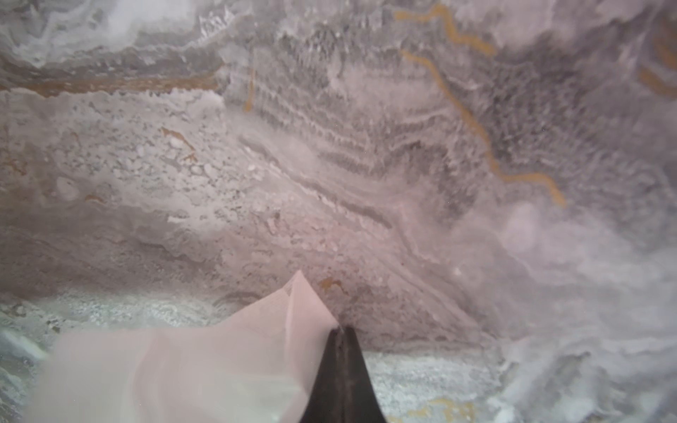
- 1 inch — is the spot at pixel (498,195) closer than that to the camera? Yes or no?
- No
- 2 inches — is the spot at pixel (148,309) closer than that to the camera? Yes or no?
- No
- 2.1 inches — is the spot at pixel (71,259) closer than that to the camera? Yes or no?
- No
